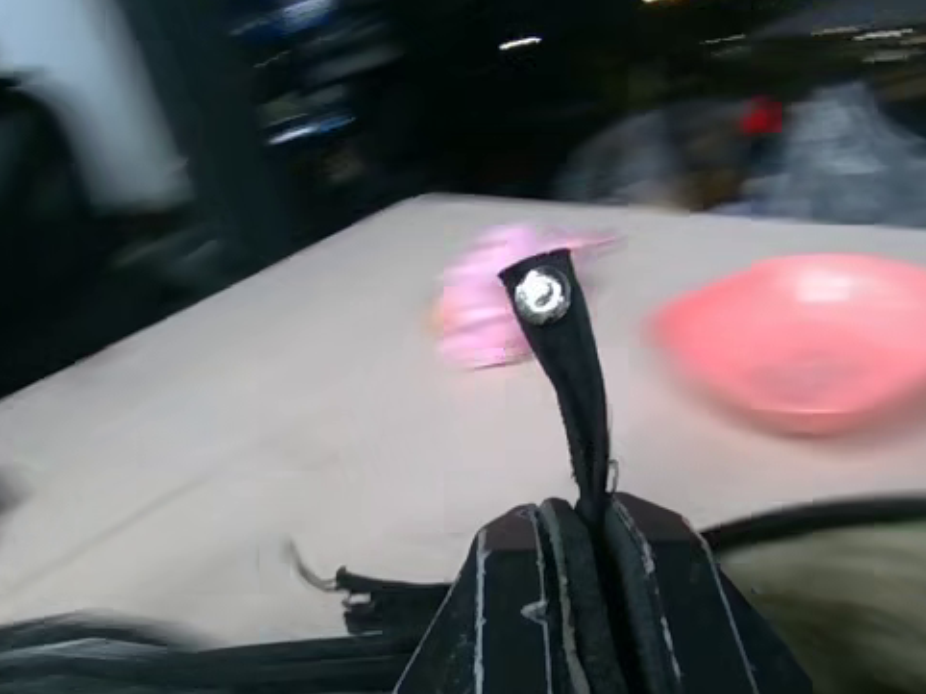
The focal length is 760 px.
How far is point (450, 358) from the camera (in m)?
0.497
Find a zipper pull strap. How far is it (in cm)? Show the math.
Pixel: (565, 375)
Edges: (533, 255), (607, 478)
Size in pixels = √((607 - 533)² + (478 - 255)²) = 235 px
True size ≈ 2.8 cm
Depth = focal length × true size / size in pixels = 760 × 2.8 / 235 = 9.1 cm
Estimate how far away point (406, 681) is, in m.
0.067
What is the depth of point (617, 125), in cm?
96.6
